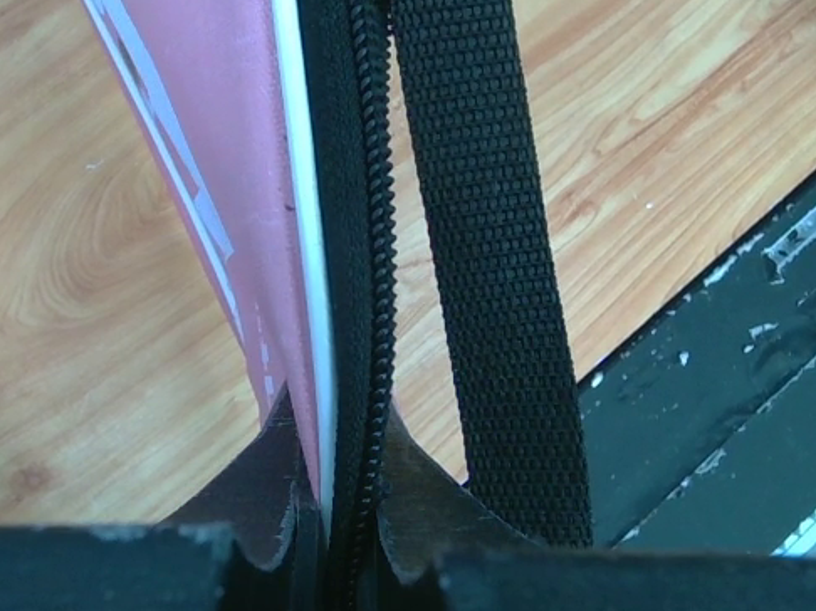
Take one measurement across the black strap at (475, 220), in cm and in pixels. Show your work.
Real size ≈ 1.7 cm
Endpoints: (428, 228), (543, 209)
Size in pixels = √((543 - 428)² + (228 - 209)²) = 117 px
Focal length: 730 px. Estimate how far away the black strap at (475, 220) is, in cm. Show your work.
Depth = focal length × real size / size in pixels = 730 × 1.7 / 117 = 10.6 cm
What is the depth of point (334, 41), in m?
0.087
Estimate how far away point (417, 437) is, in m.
0.309
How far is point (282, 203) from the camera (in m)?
0.092
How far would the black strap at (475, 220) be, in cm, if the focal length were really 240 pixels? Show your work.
Depth = focal length × real size / size in pixels = 240 × 1.7 / 117 = 3.5 cm
